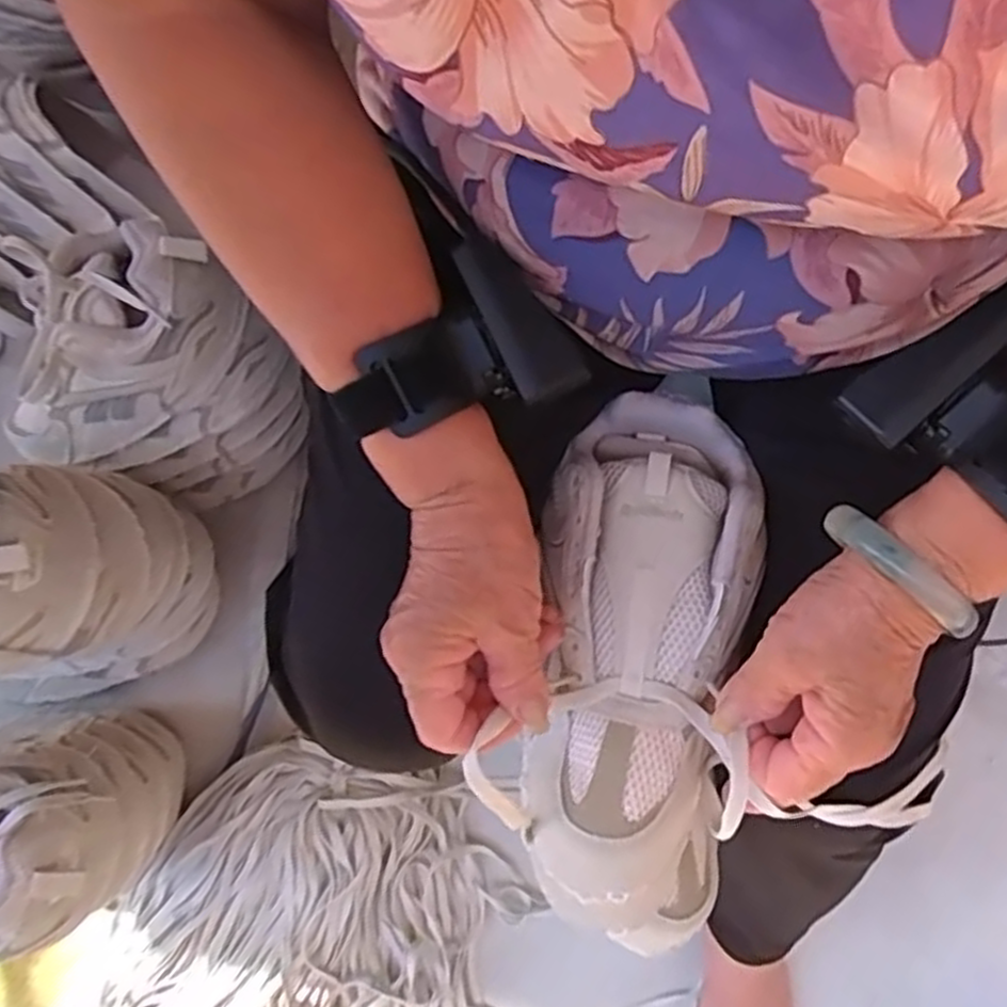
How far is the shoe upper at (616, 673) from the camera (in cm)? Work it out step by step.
Edge pixels: (722, 419), (559, 916)
Real span ≈ 25.2 cm
Apparent span = √((722 − 559)² + (916 − 419)²) = 523 px
Focal length ≈ 800 px
Depth = focal length × real span / apparent span = 800 × 25.2 / 523 = 38.5 cm
